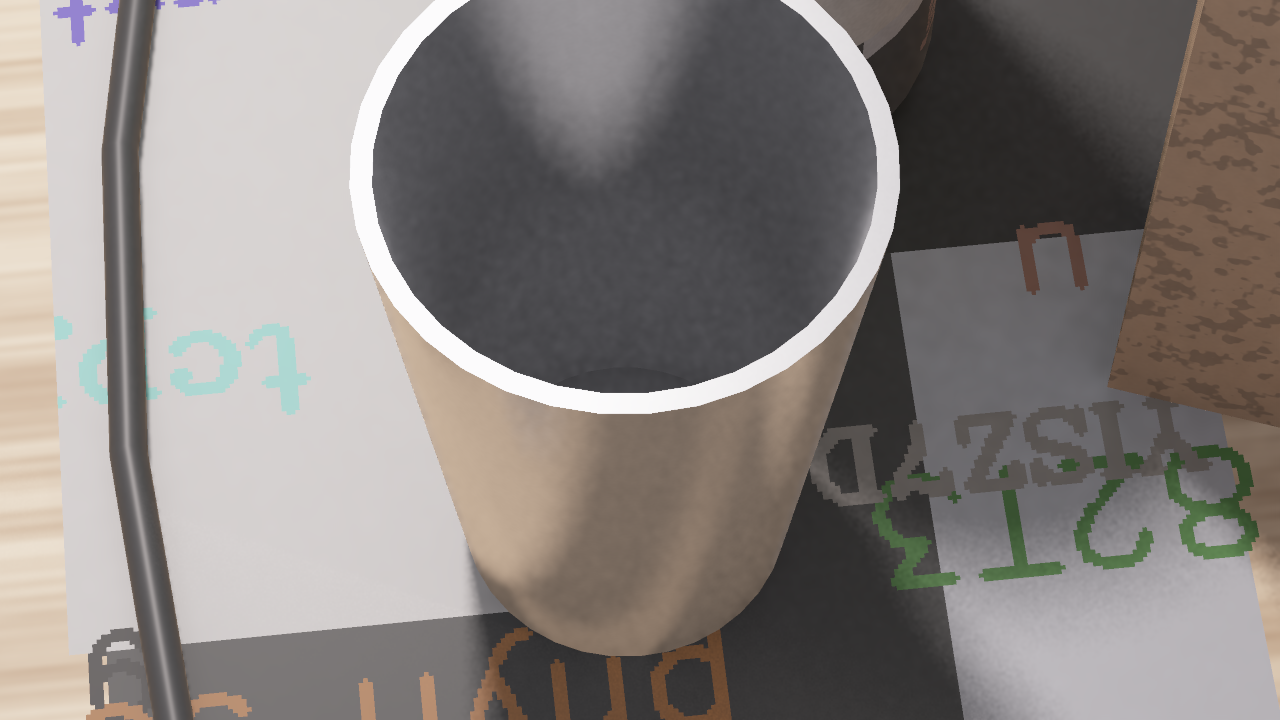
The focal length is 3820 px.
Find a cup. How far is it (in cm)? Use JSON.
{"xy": [624, 274], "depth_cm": 59.5}
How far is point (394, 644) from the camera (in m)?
0.600
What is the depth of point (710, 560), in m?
0.563
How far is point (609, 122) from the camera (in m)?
0.562
